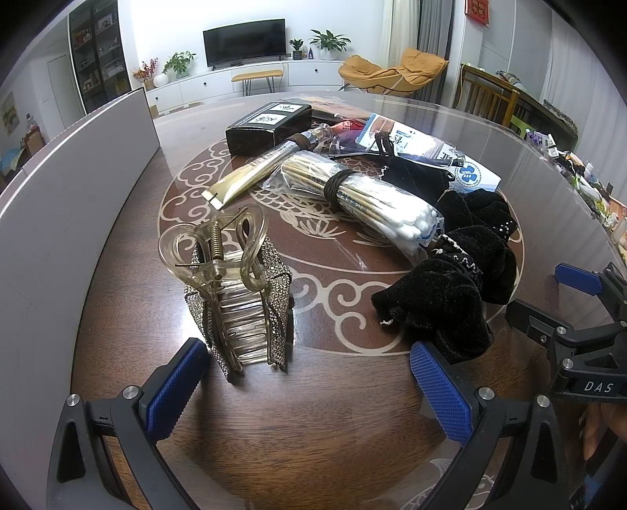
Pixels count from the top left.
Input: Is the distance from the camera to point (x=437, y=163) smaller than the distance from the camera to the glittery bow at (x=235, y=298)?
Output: No.
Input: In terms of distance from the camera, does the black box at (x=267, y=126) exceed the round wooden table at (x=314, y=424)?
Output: Yes.
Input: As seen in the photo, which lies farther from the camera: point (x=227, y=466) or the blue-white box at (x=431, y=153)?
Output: The blue-white box at (x=431, y=153).
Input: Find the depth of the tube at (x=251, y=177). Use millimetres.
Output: 213 millimetres.
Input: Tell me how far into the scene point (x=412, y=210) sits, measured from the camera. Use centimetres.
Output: 14.5 centimetres.
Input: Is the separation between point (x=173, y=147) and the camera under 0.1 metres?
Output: No.
